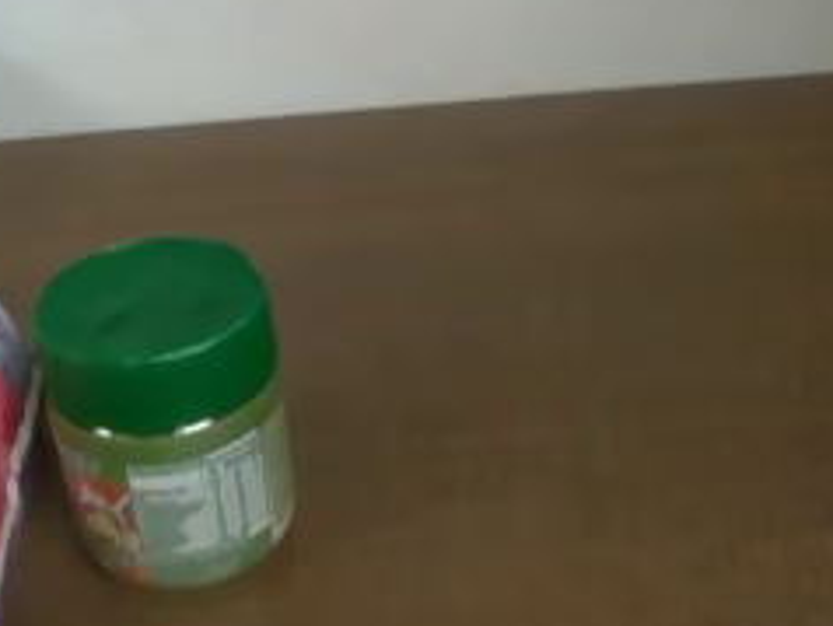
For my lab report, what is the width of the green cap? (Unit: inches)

2.4 inches

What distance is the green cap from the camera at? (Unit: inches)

11.9 inches

